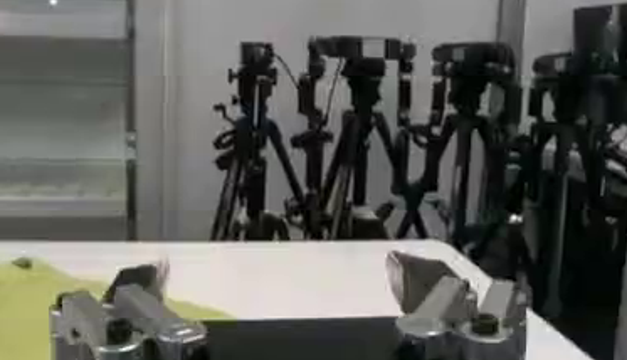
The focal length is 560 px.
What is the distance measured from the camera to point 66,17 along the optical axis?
1064 millimetres

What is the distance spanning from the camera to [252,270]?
634 mm

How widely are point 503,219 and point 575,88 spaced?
1.289ft

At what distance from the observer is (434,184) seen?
1.546 m

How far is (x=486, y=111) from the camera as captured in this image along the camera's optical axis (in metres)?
1.450

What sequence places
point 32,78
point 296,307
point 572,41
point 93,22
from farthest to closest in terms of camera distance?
point 572,41
point 32,78
point 93,22
point 296,307

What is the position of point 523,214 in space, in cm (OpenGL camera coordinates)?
(50.4, -8.1, -139.0)

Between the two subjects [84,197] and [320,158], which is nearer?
[84,197]

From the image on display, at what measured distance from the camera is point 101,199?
1.107 metres

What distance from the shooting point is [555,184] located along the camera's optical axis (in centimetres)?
141.4

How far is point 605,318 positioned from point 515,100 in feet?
2.075

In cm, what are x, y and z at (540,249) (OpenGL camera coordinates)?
(55.5, -17.0, -142.4)

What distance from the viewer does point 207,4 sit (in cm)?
163.8

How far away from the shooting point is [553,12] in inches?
72.78

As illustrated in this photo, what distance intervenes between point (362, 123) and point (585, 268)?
66.5cm

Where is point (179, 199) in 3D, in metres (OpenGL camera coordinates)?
(-0.421, -0.059, -1.712)

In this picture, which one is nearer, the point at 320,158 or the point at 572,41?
the point at 320,158

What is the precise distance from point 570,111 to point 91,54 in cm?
124.5

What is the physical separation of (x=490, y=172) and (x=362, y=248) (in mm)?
759

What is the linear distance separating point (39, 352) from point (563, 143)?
1.309 m

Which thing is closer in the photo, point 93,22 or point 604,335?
point 93,22

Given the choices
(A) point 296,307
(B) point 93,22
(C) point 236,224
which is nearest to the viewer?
(A) point 296,307

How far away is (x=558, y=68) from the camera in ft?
4.713
